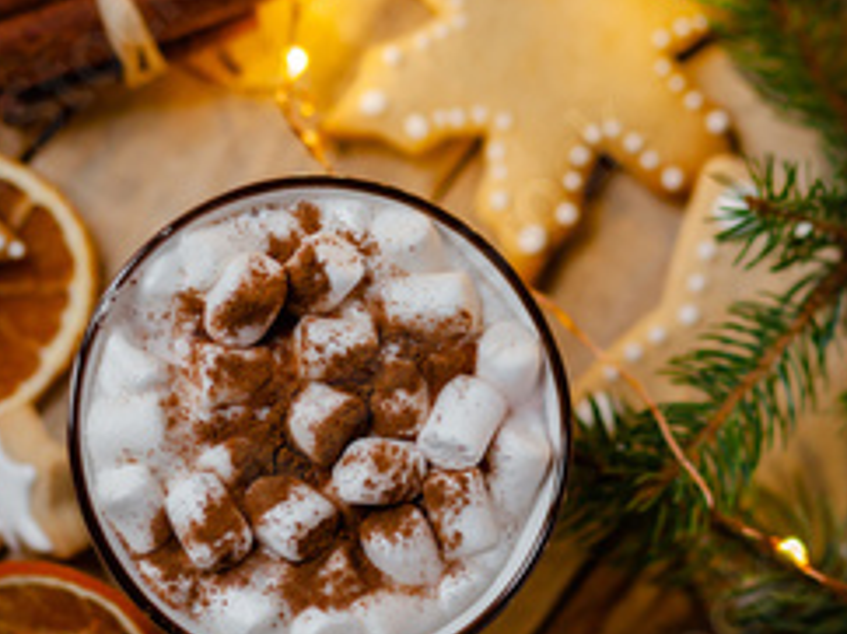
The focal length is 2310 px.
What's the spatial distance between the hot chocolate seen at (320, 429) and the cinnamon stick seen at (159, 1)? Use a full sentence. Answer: The hot chocolate seen at (320, 429) and the cinnamon stick seen at (159, 1) are 10.6 centimetres apart.
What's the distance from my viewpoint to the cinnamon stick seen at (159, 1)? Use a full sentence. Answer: In this image, the depth of the cinnamon stick seen at (159, 1) is roughly 44.6 centimetres.
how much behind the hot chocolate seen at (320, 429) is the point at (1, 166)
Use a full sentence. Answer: The extra depth of the point at (1, 166) over the hot chocolate seen at (320, 429) is 6.8 centimetres.
